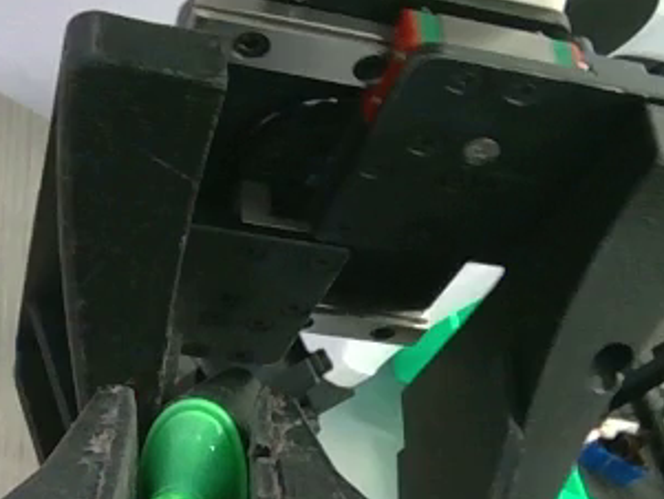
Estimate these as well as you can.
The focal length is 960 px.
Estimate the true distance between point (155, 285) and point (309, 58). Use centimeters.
From point (155, 285) to point (309, 58) it is 4.3 centimeters.

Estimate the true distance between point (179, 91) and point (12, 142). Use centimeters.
From point (179, 91) to point (12, 142) it is 59.7 centimeters.

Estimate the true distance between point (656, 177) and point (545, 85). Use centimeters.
From point (656, 177) to point (545, 85) it is 2.2 centimeters.

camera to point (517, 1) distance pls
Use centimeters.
Point (517, 1) appears at a camera distance of 15.8 centimeters.

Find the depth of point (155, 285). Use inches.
In this image, the depth of point (155, 285) is roughly 5.8 inches.

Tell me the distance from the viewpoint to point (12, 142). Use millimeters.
Point (12, 142) lies at roughly 681 millimeters from the camera.

